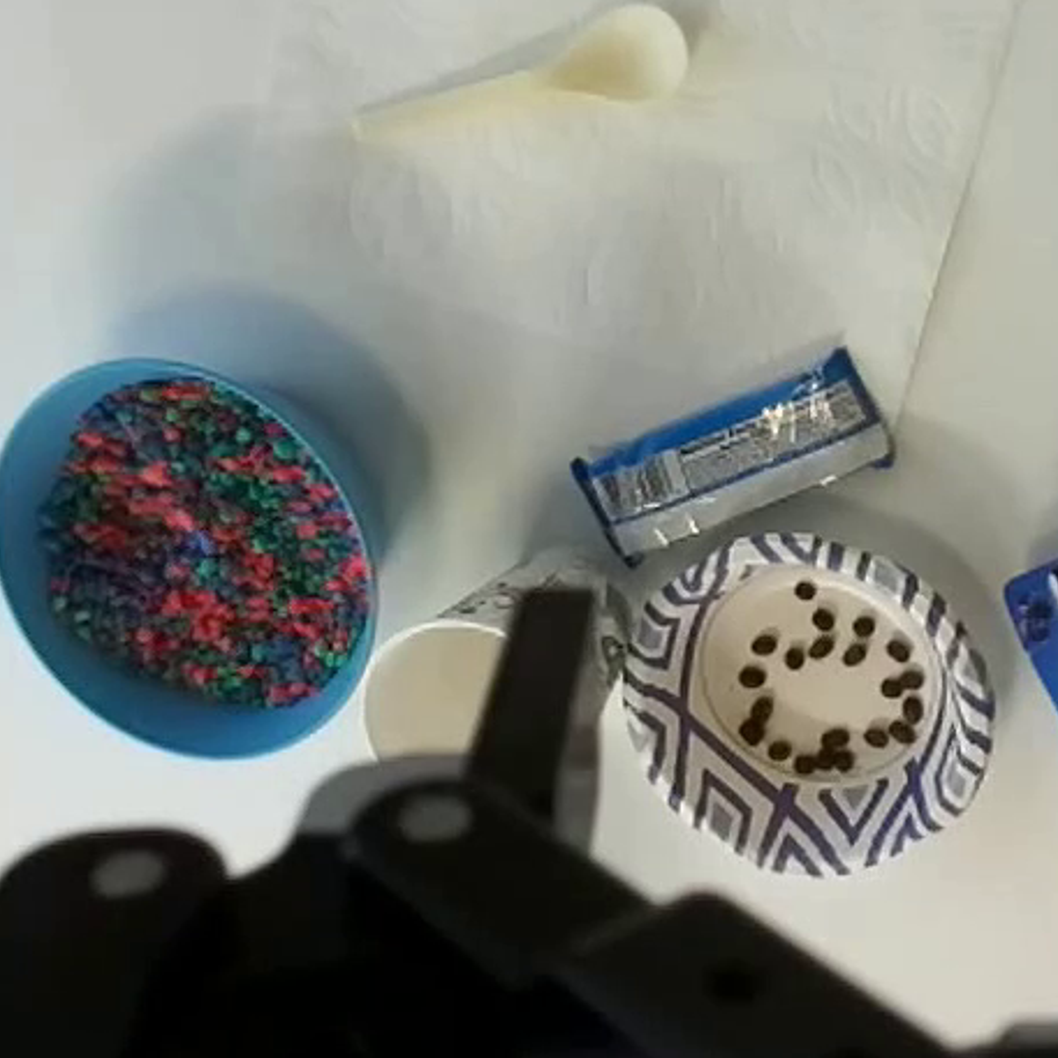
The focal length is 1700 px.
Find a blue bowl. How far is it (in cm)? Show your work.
Location: (35, 568)
Opposite edges: (178, 752), (190, 363)
Size in the image = √((190 − 178)² + (752 − 363)²) = 389 px
True size ≈ 17.5 cm
Distance = focal length × true size / size in the image = 1700 × 17.5 / 389 = 76.5 cm
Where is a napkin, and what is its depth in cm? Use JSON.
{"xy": [857, 186], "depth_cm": 63.8}
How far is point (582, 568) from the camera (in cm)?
72.0
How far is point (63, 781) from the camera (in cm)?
83.4
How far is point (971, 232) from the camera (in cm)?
63.3
